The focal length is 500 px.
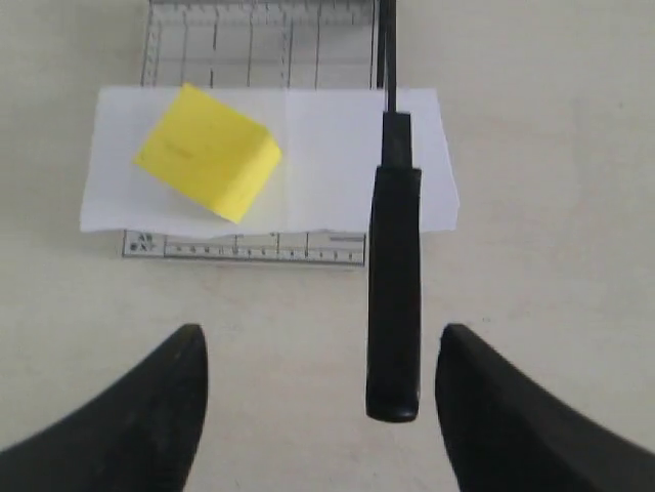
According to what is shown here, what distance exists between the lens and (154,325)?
38.6 centimetres

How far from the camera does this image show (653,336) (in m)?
0.35

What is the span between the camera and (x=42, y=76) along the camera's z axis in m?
0.43

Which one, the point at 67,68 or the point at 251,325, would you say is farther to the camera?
the point at 67,68

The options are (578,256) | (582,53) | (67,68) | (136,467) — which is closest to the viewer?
(136,467)

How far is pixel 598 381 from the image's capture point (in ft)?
1.15

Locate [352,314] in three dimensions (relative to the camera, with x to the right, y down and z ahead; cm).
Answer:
(2.2, 7.1, 37.4)

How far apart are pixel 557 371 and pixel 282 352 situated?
0.635 feet

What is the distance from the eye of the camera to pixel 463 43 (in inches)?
15.83

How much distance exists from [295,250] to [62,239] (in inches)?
7.67

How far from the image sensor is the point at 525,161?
0.38 m

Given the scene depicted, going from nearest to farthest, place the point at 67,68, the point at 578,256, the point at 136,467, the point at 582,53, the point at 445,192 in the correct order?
1. the point at 136,467
2. the point at 445,192
3. the point at 578,256
4. the point at 582,53
5. the point at 67,68

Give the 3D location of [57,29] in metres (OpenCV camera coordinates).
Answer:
(-0.227, -0.162, 0.439)

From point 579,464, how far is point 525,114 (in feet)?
1.18

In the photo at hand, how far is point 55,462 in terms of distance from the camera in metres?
0.07

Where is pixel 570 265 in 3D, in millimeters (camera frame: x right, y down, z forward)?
(177, 34, 364)

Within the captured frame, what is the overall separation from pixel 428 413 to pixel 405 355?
215 millimetres

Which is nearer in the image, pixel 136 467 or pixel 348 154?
pixel 136 467

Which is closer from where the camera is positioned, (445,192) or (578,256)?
(445,192)

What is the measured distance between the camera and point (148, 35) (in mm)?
388

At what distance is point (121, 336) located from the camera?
38.7 centimetres

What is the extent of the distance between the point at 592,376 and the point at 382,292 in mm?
248

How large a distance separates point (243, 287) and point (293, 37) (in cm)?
19.1
